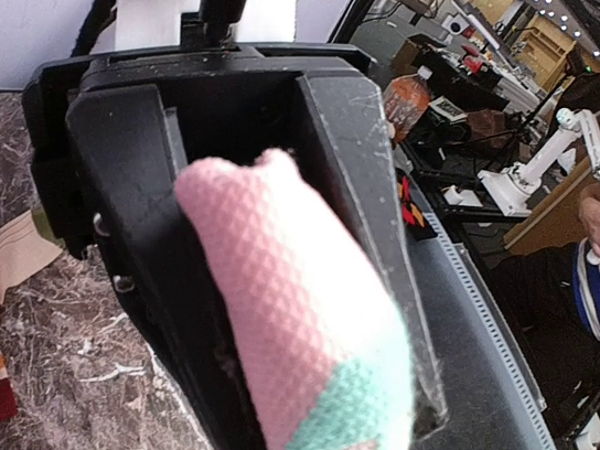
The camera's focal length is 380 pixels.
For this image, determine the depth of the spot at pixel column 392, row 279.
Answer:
~6.4 cm
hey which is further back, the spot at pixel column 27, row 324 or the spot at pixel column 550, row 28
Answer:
the spot at pixel column 550, row 28
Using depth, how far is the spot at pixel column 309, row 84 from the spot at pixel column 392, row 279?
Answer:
~4.9 cm
